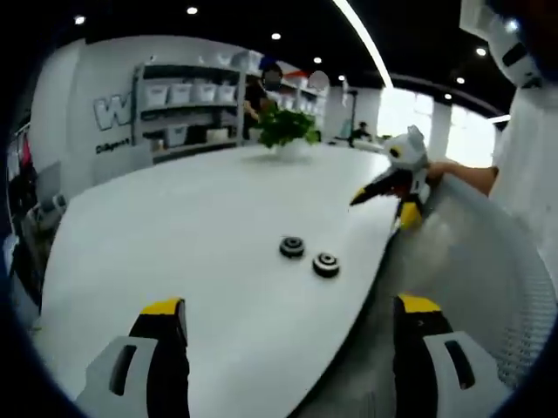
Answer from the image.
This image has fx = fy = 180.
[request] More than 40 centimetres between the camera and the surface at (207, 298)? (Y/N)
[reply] N
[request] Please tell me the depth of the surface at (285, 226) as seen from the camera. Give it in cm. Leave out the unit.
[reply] 38.6
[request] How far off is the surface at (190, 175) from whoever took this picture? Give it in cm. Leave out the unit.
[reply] 68.9
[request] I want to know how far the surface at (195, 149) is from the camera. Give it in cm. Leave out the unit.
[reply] 240.2
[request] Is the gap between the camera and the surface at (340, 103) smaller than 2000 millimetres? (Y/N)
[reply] N
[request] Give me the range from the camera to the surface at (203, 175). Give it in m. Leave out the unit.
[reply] 0.693
